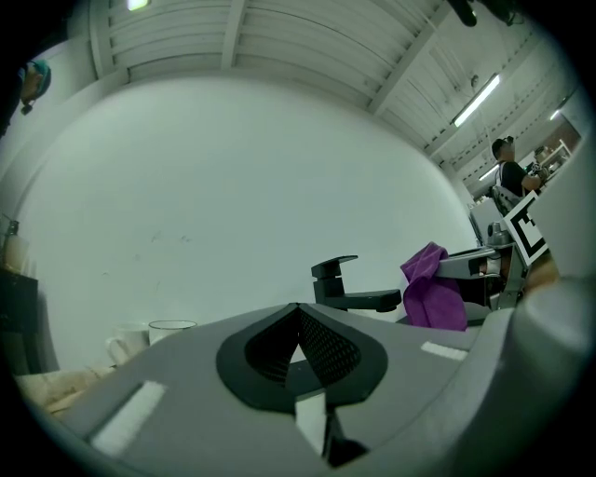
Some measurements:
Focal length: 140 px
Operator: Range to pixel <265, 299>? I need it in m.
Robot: 0.254m
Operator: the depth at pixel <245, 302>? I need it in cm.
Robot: 24.0cm
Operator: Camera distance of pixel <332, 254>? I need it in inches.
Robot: 13.3in
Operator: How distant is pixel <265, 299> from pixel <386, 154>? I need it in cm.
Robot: 105.6cm
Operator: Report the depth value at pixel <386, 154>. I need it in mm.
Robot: 761mm
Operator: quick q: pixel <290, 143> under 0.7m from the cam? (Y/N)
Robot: Y
